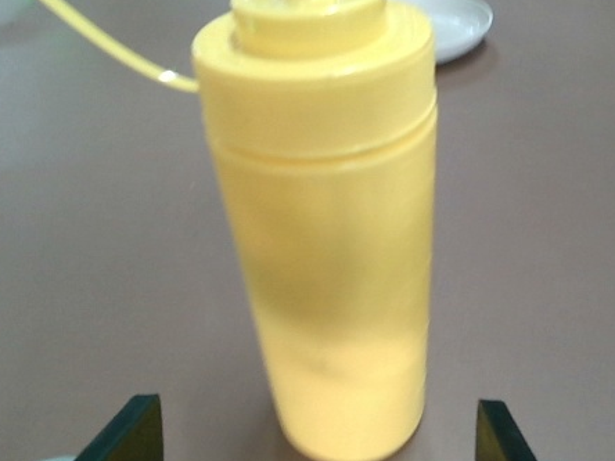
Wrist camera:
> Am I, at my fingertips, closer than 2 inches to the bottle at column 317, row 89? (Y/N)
N
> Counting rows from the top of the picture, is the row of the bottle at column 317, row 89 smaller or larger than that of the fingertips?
smaller
